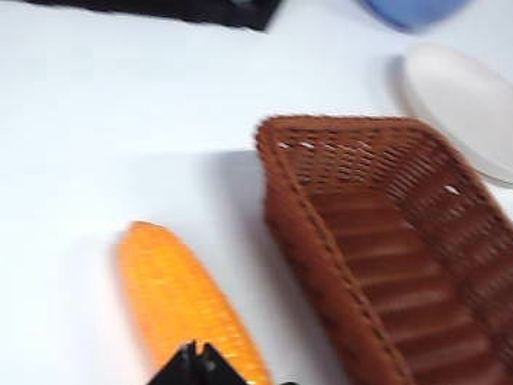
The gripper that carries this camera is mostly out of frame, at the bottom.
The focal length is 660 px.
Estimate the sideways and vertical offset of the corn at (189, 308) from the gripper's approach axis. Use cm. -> 0.4 left; 8.1 down
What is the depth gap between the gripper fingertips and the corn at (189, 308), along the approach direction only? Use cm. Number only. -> 18.4
